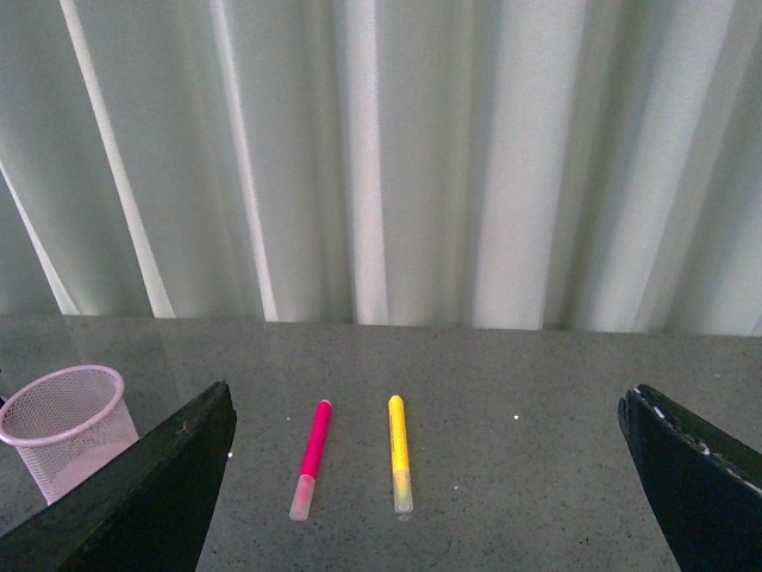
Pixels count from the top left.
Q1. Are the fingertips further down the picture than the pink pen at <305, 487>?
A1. no

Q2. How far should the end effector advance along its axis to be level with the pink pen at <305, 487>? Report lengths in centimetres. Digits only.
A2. 19.7

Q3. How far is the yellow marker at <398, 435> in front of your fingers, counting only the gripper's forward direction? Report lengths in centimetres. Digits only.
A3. 25.5

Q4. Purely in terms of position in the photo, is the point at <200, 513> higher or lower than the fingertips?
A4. lower

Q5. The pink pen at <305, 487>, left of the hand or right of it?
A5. left

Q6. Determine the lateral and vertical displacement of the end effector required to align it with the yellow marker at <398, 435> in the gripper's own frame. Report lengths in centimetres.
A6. 0.7 right and 28.4 down

